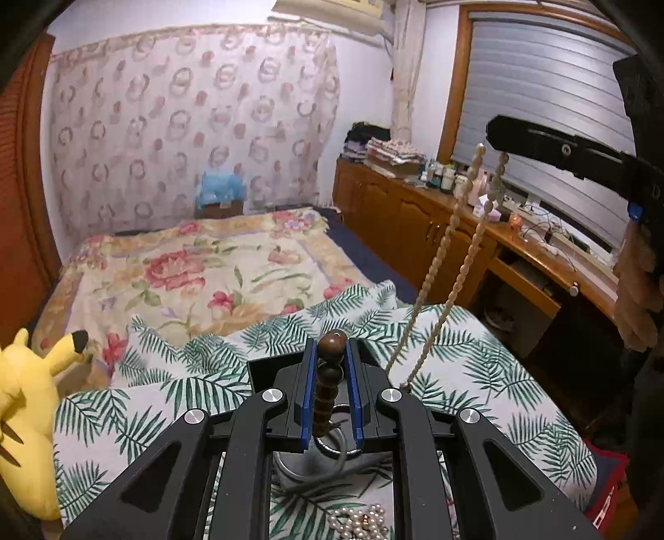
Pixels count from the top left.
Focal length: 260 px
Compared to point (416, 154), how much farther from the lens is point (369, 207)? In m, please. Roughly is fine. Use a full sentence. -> The range offset of point (369, 207) beyond point (416, 154) is 0.3 m.
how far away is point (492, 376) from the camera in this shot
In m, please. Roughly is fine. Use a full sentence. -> Point (492, 376) appears at a camera distance of 0.3 m.
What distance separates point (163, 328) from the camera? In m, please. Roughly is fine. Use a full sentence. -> In camera coordinates, point (163, 328) has a depth of 0.6 m.
